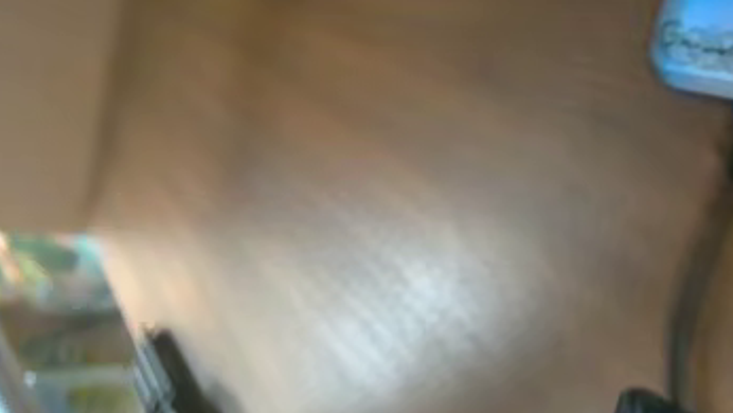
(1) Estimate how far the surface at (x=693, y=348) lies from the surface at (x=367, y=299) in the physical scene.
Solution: Approximately 18 cm
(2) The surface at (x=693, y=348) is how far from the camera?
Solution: Approximately 24 cm
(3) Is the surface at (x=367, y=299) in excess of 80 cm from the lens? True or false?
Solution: False
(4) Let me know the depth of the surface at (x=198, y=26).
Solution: Approximately 61 cm
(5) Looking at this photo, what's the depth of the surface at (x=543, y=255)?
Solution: Approximately 29 cm
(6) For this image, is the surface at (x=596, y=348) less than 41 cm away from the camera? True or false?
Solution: True
